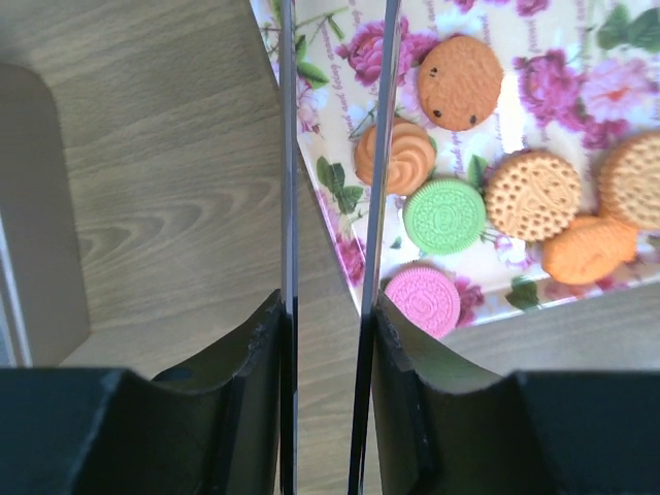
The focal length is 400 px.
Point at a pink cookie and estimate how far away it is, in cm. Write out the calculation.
Pixel: (420, 291)
Opposite edges: (402, 272), (454, 325)
Size in the image = sqrt((454 - 402)^2 + (325 - 272)^2) = 74 px
Real size ≈ 4.3 cm
Depth = focal length * real size / size in the image = 400 * 4.3 / 74 = 23.2 cm
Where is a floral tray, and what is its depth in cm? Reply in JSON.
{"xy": [581, 59], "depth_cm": 19.4}
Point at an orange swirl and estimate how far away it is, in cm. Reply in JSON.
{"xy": [410, 164], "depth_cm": 20.6}
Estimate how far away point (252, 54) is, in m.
0.208
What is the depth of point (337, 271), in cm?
25.0
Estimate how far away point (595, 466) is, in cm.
3.0
